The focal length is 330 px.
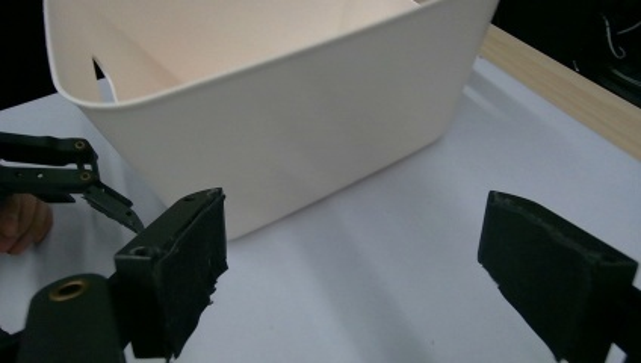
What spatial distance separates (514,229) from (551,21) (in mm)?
1358

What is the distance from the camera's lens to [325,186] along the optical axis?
0.26 meters

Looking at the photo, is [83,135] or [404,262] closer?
[404,262]

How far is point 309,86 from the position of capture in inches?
6.63

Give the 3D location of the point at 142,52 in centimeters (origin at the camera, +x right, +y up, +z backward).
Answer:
(-15.0, 11.0, -27.7)

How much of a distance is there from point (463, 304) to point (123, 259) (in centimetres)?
21.9

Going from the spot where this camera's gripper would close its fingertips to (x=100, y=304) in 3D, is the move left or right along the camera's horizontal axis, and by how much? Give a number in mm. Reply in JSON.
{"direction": "left", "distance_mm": 46}

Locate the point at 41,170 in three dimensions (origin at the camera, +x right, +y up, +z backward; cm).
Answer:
(-16.9, 0.7, -19.8)

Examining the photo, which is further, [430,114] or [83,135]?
[83,135]

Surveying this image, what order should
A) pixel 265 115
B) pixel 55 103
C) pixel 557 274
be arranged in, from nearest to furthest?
pixel 557 274 < pixel 265 115 < pixel 55 103

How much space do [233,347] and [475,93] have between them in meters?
0.32

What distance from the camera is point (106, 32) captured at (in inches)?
9.64

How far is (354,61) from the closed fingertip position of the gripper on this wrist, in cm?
9.0

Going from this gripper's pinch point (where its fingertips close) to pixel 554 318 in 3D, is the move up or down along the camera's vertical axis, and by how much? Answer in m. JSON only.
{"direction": "down", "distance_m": 0.023}

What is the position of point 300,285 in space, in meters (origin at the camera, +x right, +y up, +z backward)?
(-0.014, -0.075, -0.236)

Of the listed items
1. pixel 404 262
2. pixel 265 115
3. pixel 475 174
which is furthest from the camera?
pixel 475 174

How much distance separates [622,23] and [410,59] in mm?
1379

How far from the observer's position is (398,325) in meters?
0.22

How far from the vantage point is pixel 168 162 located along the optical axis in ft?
0.55

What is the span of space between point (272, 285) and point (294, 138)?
4.34 inches

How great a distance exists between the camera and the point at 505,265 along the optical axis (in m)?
0.08

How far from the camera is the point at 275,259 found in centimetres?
24.8

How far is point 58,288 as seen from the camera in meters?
0.06

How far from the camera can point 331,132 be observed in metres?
0.21

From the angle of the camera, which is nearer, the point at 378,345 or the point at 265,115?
the point at 265,115

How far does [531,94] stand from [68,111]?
489 mm

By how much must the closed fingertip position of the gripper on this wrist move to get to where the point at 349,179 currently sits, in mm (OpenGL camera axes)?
(15, 8, -153)
